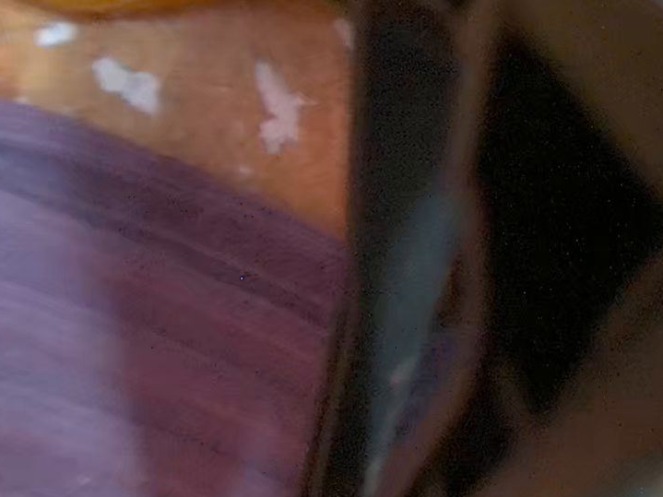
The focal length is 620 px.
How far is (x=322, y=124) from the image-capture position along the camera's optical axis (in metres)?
0.116

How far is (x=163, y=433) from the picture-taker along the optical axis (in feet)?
0.397

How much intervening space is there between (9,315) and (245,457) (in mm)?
41

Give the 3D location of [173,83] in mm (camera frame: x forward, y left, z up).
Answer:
(116, 24, 26)

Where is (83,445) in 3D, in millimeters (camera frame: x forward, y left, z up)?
(121, 36, -29)

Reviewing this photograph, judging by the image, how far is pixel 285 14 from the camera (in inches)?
4.48

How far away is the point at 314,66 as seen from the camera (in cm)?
11.5

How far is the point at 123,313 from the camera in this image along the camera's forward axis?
0.119 m

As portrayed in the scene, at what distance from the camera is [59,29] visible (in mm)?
115

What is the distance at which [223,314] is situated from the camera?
11.8cm

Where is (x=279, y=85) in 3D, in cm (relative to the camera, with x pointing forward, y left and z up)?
(11.5, 0.8, 2.7)

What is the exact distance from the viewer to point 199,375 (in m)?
0.120

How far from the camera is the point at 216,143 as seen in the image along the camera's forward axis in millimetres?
117
